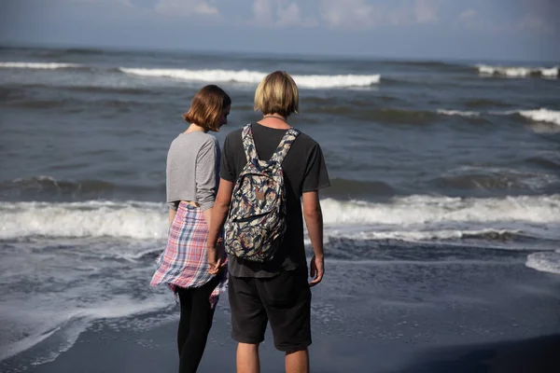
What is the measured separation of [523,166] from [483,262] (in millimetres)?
7258

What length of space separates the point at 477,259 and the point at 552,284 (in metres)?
0.98

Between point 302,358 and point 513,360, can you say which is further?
point 513,360

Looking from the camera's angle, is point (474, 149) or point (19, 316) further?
point (474, 149)

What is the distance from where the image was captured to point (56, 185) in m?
10.4

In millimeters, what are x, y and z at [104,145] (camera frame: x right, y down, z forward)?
(-3501, -827, 13500)

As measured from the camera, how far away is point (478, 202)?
10.0 m

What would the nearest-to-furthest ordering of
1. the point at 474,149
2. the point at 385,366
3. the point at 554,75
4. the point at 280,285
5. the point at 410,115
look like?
the point at 280,285 < the point at 385,366 < the point at 474,149 < the point at 410,115 < the point at 554,75

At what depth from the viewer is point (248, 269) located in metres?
3.08

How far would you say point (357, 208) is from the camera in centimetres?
931

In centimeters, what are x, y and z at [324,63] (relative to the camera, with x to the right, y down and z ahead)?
(359, -995, 5497)

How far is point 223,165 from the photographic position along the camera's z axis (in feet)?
10.2

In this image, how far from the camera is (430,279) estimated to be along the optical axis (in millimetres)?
6129

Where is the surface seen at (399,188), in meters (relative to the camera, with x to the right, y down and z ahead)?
(1.96, 0.04, 11.15)

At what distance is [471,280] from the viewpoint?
612cm

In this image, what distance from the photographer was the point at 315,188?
3053 mm

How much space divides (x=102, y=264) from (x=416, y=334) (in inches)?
124

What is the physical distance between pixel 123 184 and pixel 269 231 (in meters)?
7.97

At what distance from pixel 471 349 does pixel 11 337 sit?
121 inches

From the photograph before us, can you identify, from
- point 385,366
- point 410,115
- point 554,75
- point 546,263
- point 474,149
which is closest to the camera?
point 385,366

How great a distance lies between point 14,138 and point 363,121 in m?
9.40

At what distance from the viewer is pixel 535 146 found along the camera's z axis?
16172 millimetres

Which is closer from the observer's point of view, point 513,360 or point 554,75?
point 513,360
